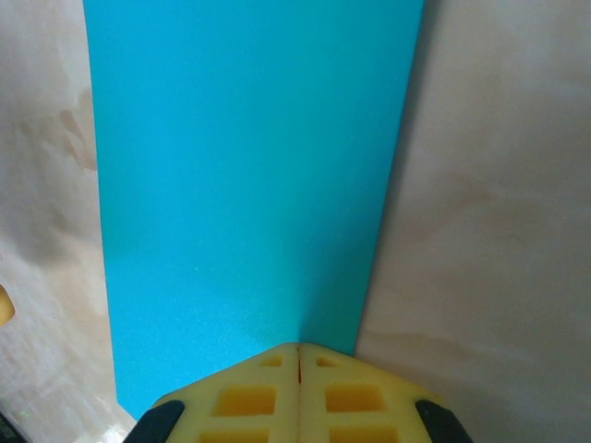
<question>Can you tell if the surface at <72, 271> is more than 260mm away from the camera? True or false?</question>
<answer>false</answer>
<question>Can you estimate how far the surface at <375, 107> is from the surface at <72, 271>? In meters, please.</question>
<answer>0.155m</answer>
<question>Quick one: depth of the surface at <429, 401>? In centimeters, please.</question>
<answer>6.4cm</answer>
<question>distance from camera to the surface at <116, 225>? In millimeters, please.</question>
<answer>124mm</answer>
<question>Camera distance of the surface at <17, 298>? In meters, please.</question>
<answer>0.221m</answer>
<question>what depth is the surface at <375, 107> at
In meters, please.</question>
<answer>0.065m</answer>
